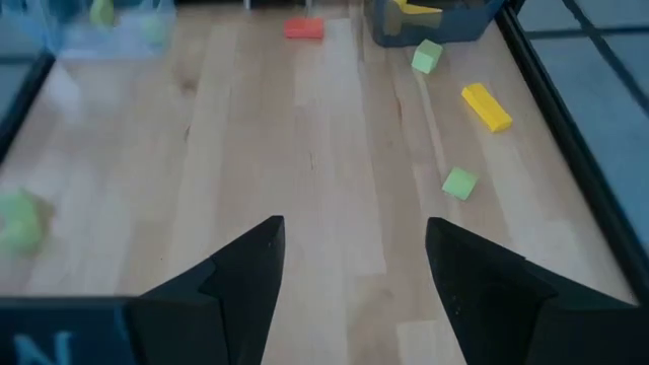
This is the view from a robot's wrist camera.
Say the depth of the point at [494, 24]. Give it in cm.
About 54.1 centimeters from the camera.
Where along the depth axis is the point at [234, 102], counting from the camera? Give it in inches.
The point at [234, 102] sits about 18.3 inches away.
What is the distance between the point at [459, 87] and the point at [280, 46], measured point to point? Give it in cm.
28.1 centimeters or so.
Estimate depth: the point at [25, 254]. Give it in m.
It's about 0.359 meters away.
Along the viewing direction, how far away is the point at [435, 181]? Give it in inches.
I'd say 15.7 inches.
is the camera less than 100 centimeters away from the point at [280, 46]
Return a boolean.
true
